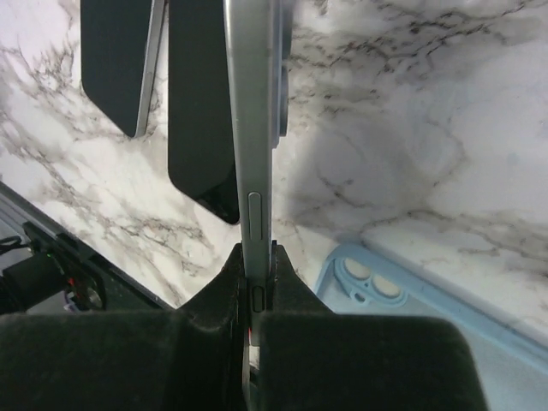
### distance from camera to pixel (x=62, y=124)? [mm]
323 mm

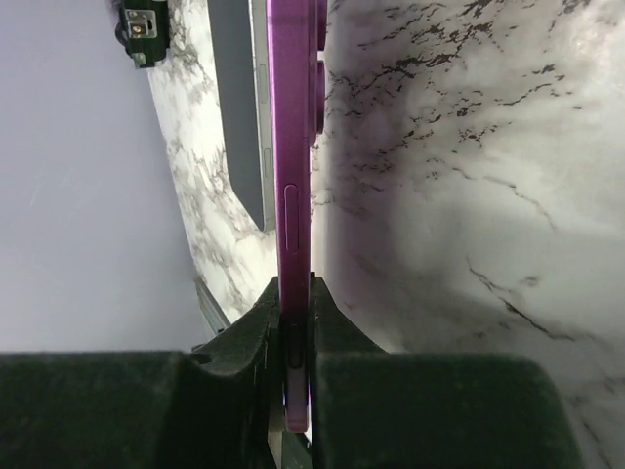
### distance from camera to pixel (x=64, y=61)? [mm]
566 mm

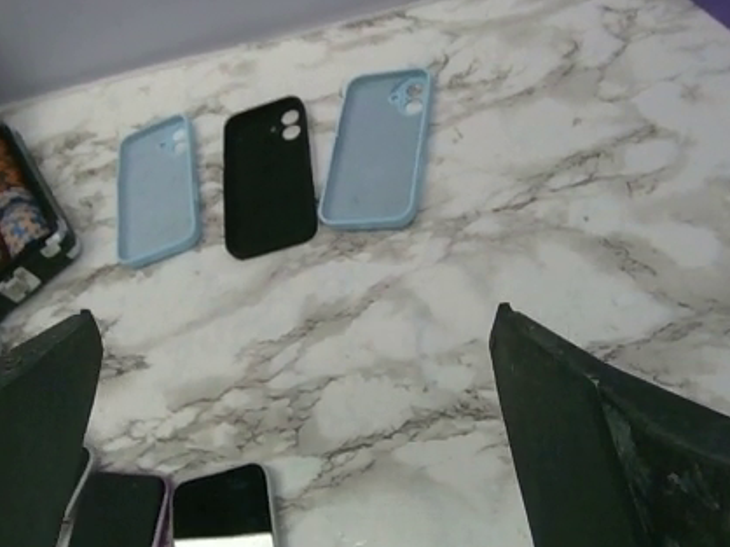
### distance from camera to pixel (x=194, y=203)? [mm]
572 mm

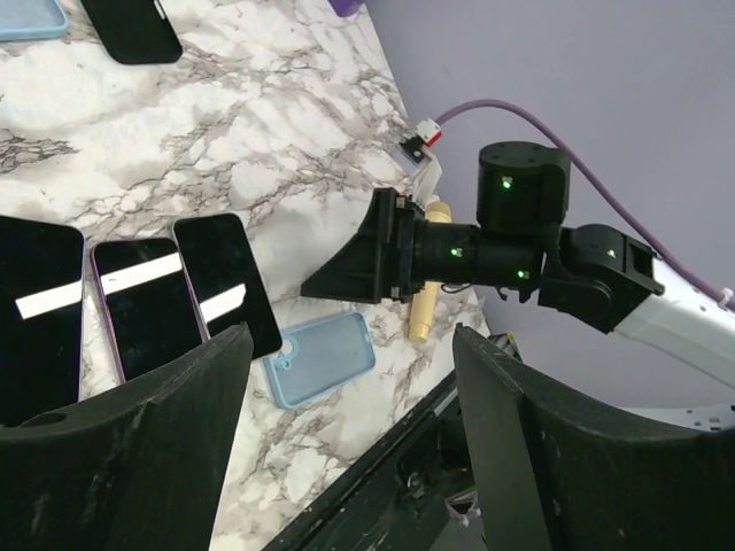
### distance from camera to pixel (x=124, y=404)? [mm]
83 mm

